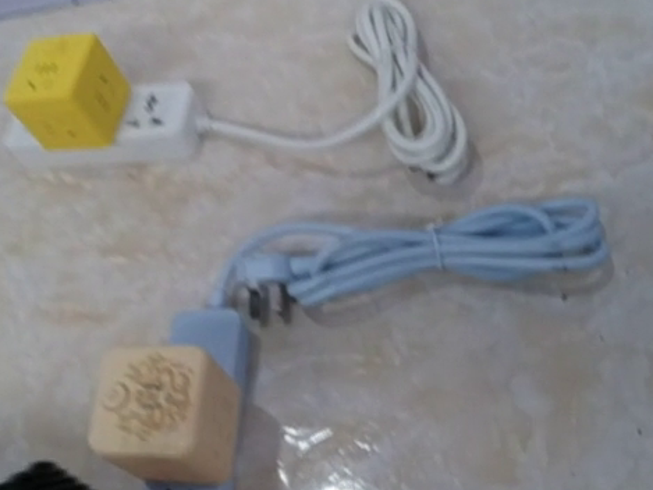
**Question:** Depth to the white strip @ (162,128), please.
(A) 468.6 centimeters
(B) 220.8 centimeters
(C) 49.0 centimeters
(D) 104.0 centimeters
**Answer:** C

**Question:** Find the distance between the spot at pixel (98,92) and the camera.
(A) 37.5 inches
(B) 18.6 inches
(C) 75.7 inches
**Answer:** B

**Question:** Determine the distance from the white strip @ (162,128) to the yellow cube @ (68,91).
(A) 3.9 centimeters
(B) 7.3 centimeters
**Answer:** B

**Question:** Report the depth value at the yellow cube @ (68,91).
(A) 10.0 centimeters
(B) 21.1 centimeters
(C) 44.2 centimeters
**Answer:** C

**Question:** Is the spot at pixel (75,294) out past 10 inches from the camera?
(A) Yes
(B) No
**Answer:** A

